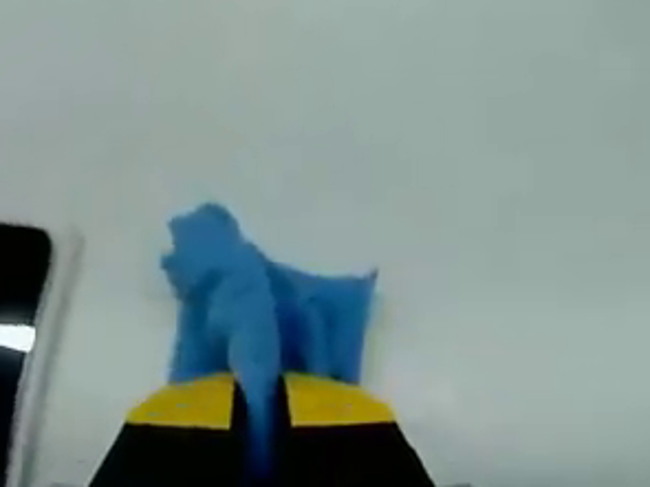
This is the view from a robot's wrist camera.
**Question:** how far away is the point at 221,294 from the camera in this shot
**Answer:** 4.6 in.

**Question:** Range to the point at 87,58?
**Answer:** 8.0 in.

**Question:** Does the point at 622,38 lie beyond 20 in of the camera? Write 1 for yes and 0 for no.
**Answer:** 0

